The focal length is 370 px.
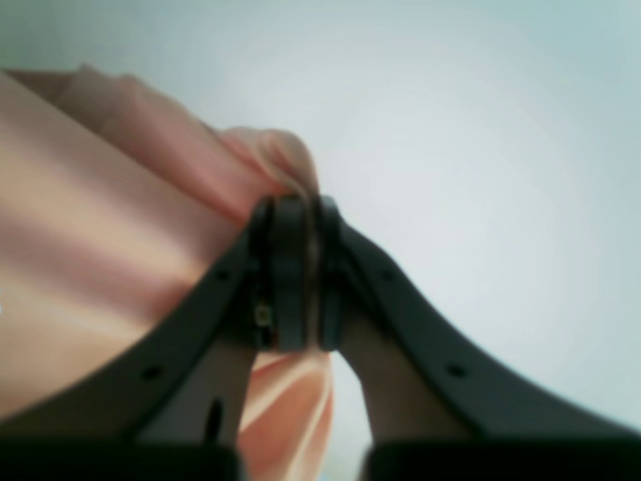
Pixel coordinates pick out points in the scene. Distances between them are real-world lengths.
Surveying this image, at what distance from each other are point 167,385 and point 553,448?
50mm

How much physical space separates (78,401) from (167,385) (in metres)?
0.01

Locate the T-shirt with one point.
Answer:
(46, 220)

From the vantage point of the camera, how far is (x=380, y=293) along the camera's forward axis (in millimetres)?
78

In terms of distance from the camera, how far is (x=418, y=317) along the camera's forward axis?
0.07 metres

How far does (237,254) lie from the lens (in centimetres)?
9.1

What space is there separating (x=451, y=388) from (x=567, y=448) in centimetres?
1.8

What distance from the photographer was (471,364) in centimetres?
6.1

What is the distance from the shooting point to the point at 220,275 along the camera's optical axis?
86 millimetres

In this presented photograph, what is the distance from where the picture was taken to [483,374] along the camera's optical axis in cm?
5.9

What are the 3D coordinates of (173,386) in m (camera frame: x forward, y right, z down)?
(0.055, -0.022, 0.022)

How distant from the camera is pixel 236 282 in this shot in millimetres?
82

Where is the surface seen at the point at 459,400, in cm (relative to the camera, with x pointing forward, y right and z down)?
(5.3, 2.0, 2.3)

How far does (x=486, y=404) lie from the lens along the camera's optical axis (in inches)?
2.07
